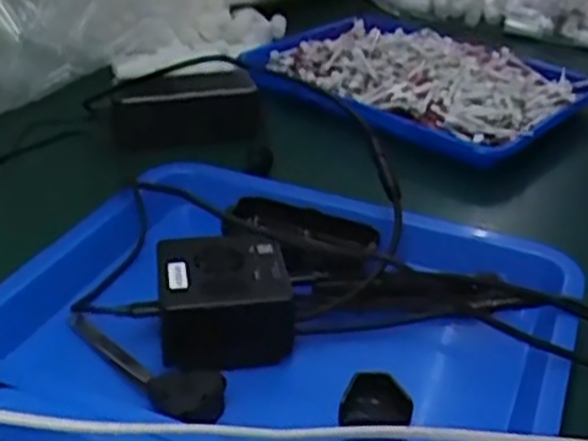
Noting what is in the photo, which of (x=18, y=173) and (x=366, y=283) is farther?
(x=18, y=173)

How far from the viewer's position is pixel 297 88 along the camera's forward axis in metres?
0.745

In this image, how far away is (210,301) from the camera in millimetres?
445

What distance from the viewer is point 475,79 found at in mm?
758

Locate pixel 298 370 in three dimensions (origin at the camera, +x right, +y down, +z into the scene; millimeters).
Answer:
(3, 91, 480)

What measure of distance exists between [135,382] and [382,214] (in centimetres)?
21.2

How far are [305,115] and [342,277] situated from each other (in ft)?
0.777

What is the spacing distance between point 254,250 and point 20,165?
23.9 centimetres

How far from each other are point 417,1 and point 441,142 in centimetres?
30.5

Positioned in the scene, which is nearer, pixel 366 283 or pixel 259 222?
pixel 366 283

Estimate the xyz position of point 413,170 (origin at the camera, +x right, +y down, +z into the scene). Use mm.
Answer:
(107, -44, 708)

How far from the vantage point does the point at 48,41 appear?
0.742m

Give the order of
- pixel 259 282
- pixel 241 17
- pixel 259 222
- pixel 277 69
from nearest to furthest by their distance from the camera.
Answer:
1. pixel 259 282
2. pixel 259 222
3. pixel 277 69
4. pixel 241 17

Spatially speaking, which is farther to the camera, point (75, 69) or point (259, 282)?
point (75, 69)

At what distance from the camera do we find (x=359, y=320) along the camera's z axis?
49.7 cm

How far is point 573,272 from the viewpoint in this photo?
0.514 meters

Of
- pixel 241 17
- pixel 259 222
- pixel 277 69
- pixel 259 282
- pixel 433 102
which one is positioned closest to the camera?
pixel 259 282

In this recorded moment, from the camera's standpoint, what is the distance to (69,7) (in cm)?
78.4

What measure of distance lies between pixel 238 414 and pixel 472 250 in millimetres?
206

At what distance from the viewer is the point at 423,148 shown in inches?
28.00

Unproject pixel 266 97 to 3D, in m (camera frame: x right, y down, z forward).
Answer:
(-0.026, -0.116, 0.749)

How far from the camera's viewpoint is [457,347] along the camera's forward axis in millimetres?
514

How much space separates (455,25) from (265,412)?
2.238 ft
